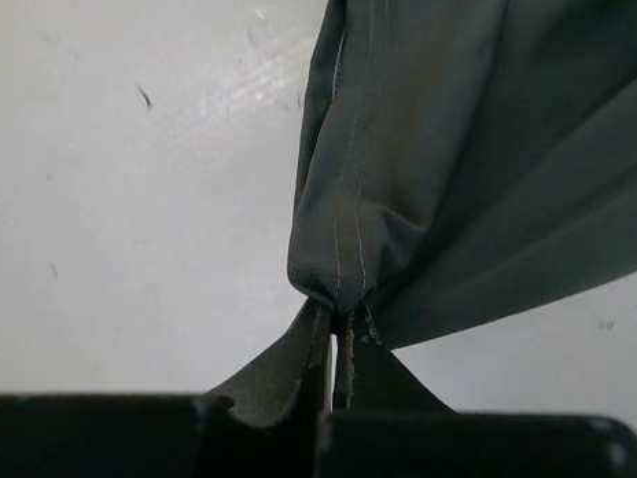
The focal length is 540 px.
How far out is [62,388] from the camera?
1.097ft

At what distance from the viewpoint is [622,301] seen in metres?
0.29

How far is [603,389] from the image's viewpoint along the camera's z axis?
306 mm

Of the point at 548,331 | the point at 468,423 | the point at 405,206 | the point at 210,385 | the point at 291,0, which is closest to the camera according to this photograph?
the point at 468,423

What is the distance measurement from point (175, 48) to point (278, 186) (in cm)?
8.6

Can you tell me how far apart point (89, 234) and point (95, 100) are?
72mm

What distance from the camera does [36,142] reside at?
0.972 ft

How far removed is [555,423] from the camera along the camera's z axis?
32mm

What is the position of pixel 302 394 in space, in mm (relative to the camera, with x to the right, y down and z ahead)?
(-2, 23, 80)

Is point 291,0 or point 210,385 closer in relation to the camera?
point 291,0

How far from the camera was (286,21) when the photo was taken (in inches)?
10.58

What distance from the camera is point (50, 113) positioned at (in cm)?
29.1

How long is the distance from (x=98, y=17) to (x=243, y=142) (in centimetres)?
9.3

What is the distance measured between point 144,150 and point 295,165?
8.0cm

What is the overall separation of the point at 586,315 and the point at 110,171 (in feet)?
0.91

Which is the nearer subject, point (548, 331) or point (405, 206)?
point (405, 206)

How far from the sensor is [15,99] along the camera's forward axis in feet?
0.95

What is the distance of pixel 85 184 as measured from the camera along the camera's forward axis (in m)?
0.30

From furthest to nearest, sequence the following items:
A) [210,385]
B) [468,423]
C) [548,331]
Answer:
[210,385] → [548,331] → [468,423]

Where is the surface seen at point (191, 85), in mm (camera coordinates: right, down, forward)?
(-64, -78, 281)

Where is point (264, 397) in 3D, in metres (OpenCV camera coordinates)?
(-0.008, 0.023, 0.078)

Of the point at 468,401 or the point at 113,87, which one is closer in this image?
the point at 113,87

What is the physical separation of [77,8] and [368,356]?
0.26 meters
